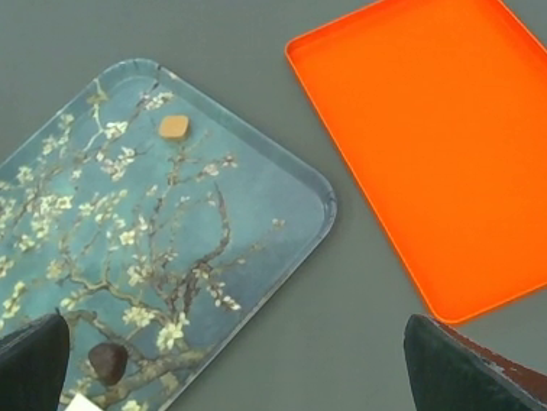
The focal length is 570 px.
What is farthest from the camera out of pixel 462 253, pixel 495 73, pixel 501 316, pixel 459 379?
pixel 495 73

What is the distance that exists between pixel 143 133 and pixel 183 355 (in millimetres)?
232

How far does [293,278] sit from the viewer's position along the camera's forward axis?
1.532 ft

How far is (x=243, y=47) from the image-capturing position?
0.60m

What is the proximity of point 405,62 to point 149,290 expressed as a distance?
32.0cm

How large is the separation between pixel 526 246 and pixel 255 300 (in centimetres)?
21.7

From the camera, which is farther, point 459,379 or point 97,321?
point 97,321

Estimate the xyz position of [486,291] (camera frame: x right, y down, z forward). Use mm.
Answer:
(163, 66, 436)

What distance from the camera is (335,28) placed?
22.89 inches

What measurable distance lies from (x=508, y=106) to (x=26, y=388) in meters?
0.49

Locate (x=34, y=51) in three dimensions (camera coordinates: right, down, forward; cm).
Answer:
(-28.0, -18.0, 66.3)

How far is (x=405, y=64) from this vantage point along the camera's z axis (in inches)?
21.83

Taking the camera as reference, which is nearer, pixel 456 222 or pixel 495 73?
pixel 456 222

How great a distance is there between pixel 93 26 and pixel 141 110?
6.08 inches

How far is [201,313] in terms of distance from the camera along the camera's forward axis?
18.18 inches

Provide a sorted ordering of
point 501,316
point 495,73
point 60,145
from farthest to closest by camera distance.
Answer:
point 60,145, point 495,73, point 501,316

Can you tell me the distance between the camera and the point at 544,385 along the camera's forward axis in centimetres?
9.5

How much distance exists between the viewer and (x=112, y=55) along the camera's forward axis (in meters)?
0.63

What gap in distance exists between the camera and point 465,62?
54.3 cm

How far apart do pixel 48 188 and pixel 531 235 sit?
44.0 cm

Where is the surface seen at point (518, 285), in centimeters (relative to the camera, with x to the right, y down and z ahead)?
(18.6, 6.2, 43.4)

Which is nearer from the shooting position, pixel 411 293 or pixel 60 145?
pixel 411 293

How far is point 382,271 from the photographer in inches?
17.99
